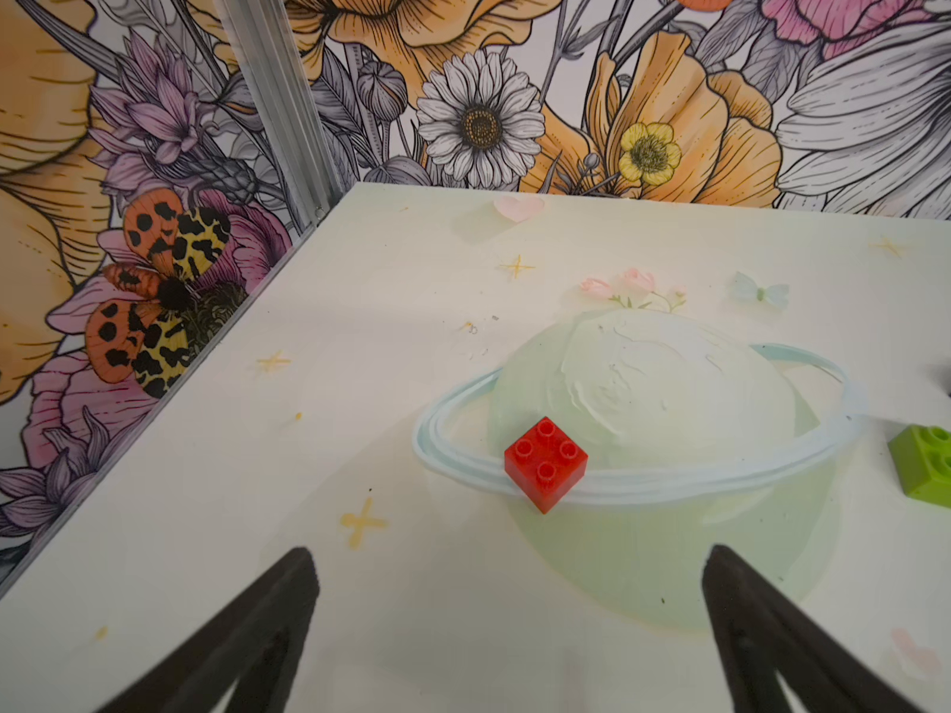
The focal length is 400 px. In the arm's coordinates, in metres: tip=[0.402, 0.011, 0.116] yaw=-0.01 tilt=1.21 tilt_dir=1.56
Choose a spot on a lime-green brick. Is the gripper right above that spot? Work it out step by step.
Lime-green brick: pixel (944, 464)
Spot straight below the gripper: (518, 643)
Offset right in the image ≈ 0.208 m
Offset up in the image ≈ 0.063 m
Image right, in the arm's axes = (cos(yaw), sin(yaw)) = (cos(-0.01), sin(-0.01)) = (1.000, -0.010)
Image up, in the arm's axes = (-sin(yaw), cos(yaw)) = (0.010, 1.000)
Move = offset right * image right + offset up * image up = 0.208 * (1.000, -0.010) + 0.063 * (0.010, 1.000) = (0.209, 0.061) m
New position = tip + move = (0.402, 0.011) + (0.209, 0.061) = (0.611, 0.072) m
Length of the move = sqrt(0.209^2 + 0.061^2) = 0.218 m
Lined up (within 0.02 m)? 0.218 >= 0.02, so no
